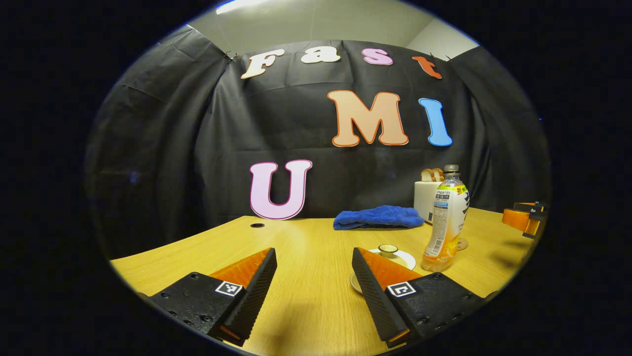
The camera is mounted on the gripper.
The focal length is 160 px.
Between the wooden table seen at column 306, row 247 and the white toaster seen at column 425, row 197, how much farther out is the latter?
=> 0.173m.
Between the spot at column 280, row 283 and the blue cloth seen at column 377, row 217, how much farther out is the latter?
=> 0.291m.
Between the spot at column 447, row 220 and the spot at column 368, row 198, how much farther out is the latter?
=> 0.567m.
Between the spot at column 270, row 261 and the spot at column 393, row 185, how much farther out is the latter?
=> 0.606m.
